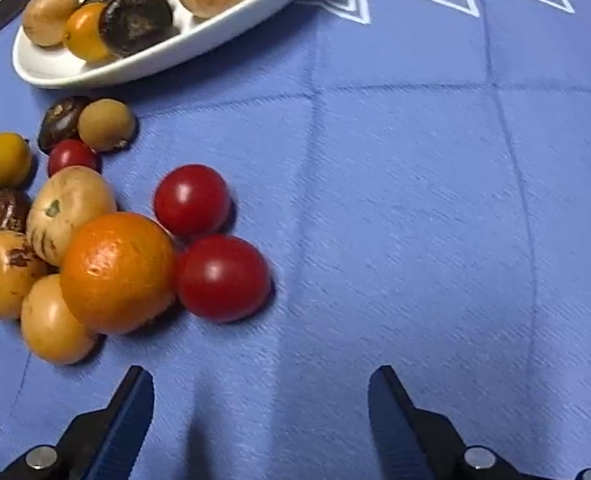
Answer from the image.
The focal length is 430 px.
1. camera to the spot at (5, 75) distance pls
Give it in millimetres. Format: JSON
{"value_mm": 293}
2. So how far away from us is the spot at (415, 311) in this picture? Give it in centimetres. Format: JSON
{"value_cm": 14}
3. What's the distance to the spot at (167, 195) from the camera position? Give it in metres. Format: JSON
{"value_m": 0.16}
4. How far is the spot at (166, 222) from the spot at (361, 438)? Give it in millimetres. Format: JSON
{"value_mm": 107}
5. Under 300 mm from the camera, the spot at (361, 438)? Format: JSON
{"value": true}
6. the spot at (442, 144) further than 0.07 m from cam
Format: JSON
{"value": true}
